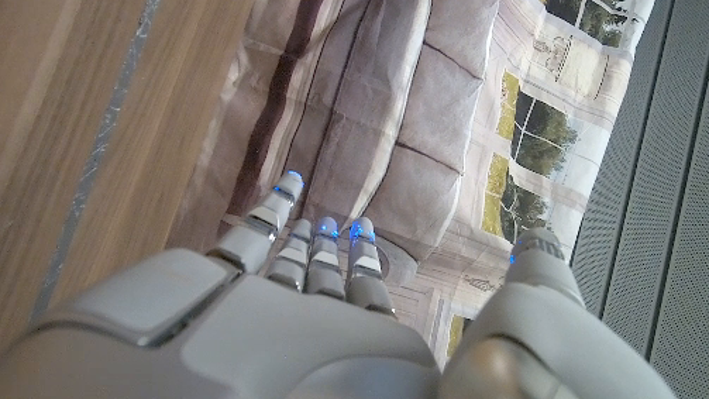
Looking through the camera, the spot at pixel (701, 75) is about 123.7 centimeters away.
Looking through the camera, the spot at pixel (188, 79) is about 41.3 centimeters away.
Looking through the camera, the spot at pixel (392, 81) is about 56.5 centimeters away.
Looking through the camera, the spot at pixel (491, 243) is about 59.7 centimeters away.
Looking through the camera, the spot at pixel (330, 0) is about 60.3 centimeters away.
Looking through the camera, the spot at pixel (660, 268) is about 111.8 centimeters away.
